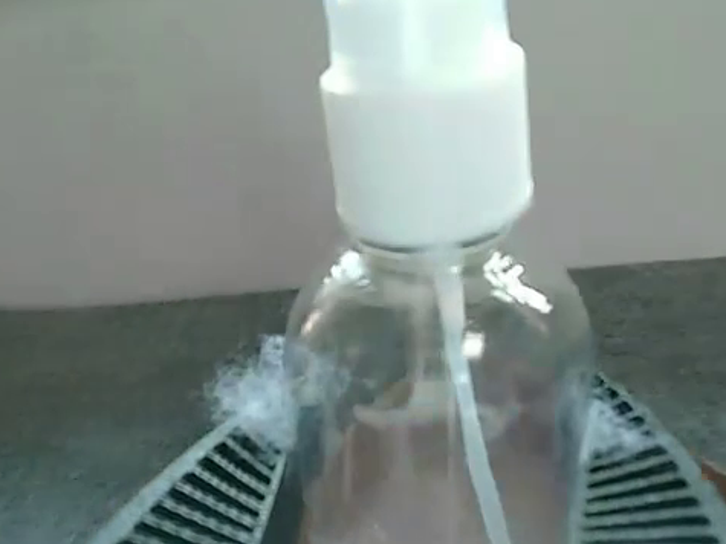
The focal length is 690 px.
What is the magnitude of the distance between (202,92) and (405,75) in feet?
1.086

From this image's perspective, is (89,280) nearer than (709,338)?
No

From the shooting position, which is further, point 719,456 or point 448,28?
point 719,456

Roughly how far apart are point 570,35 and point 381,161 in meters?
0.295

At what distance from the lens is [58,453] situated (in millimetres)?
386

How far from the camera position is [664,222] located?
0.385 metres

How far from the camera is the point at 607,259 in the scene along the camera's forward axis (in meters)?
0.406

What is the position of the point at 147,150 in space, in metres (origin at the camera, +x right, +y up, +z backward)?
(-0.127, 0.071, -0.407)

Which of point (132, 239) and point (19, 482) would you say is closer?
point (19, 482)

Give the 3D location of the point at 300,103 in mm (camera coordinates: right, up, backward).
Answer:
(-34, 91, -374)

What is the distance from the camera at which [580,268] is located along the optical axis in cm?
41.1

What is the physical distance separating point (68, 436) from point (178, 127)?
0.618ft

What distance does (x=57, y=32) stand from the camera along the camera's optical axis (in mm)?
369

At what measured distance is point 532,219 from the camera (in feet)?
1.303

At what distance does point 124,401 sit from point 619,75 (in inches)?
12.83

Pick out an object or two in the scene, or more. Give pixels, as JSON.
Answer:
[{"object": "round-shouldered clear bottle", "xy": [436, 424]}]

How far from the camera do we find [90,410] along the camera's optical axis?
0.410m

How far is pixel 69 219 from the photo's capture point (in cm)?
44.9
